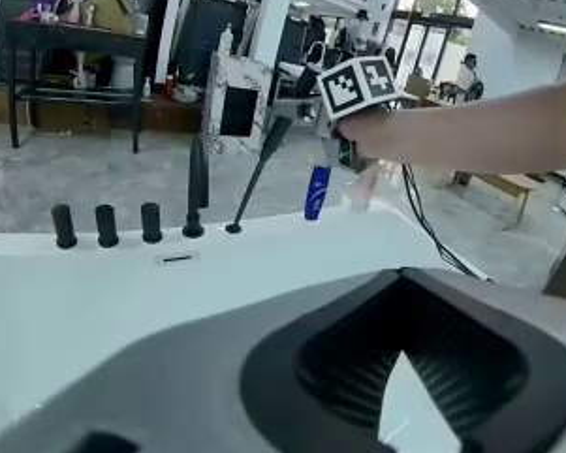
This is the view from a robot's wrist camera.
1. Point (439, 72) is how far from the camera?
Point (439, 72) lies at roughly 3.87 m from the camera.
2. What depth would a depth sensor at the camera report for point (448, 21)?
The range from the camera to point (448, 21) is 3.34 m.
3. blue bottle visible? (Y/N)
Y
